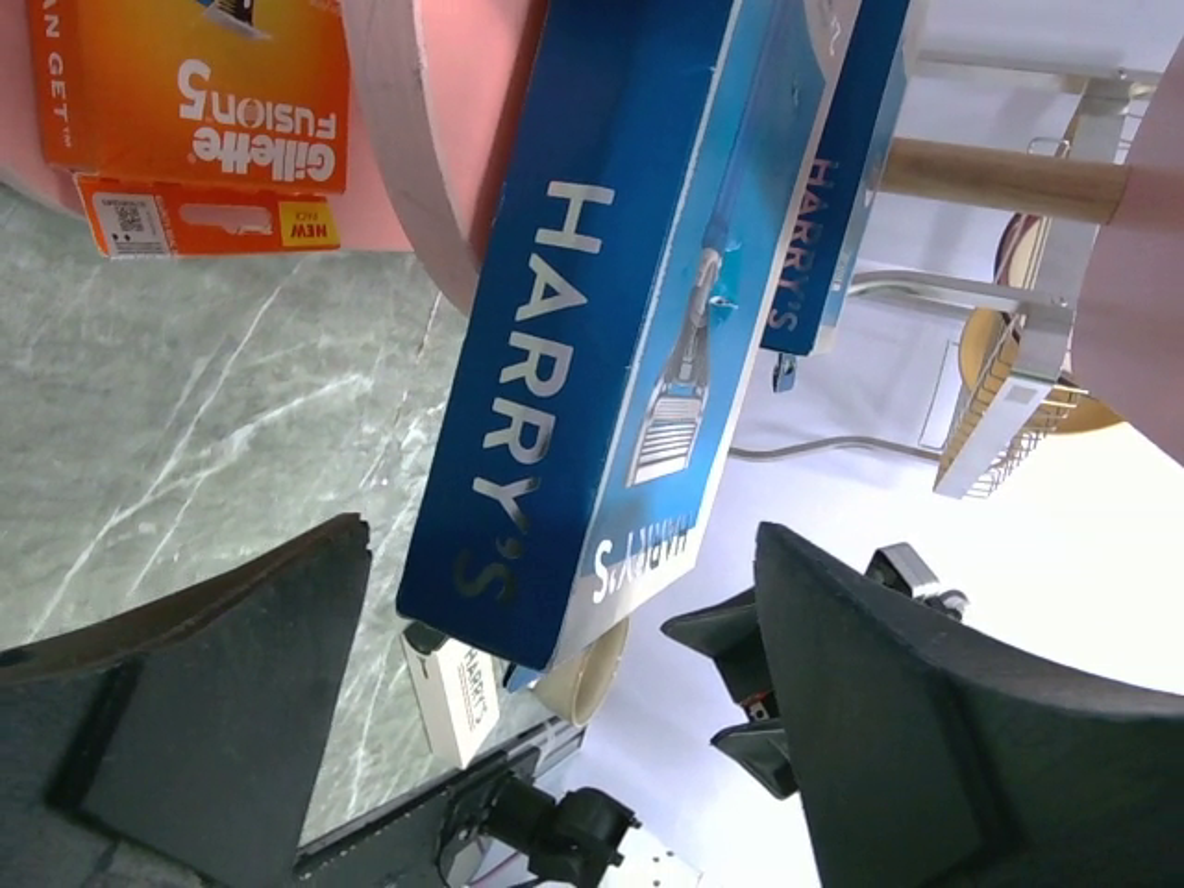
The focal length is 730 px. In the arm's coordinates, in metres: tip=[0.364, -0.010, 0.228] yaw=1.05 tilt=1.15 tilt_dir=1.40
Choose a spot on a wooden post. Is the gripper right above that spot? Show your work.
Wooden post: pixel (959, 174)
Where the gripper would land: (560, 534)
Error right in the image ≈ 0.347 m
Error up in the image ≈ 0.016 m
Image right, in the arm's axes = (cos(yaw), sin(yaw)) = (cos(1.05), sin(1.05)) = (0.498, 0.867)
Image up, in the arm's axes = (-sin(yaw), cos(yaw)) = (-0.867, 0.498)
Move = error right × image right + error up × image up = 0.347 × (0.498, 0.867) + 0.016 × (-0.867, 0.498) = (0.159, 0.309) m
Goal = tip + move = (0.364, -0.010) + (0.159, 0.309) = (0.523, 0.299) m
Length of the move = √(0.159² + 0.309²) = 0.348 m
Lined up (within 0.02 m)? 0.348 ≥ 0.02, so no
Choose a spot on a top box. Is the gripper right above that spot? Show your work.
Top box: pixel (161, 91)
Where the gripper would land: (560, 534)
Error right in the image ≈ 0.055 m (as if seen from straight overhead; perspective puts the point's pixel left of the landing spot)
Error up in the image ≈ 0.071 m
Image right, in the arm's axes = (cos(yaw), sin(yaw)) = (cos(1.05), sin(1.05)) = (0.498, 0.867)
Image up, in the arm's axes = (-sin(yaw), cos(yaw)) = (-0.867, 0.498)
Move = error right × image right + error up × image up = 0.055 × (0.498, 0.867) + 0.071 × (-0.867, 0.498) = (-0.034, 0.083) m
Goal = tip + move = (0.364, -0.010) + (-0.034, 0.083) = (0.330, 0.073) m
Length of the move = √((-0.034)² + 0.083²) = 0.090 m
Lined up (within 0.02 m)? 0.090 ≥ 0.02, so no
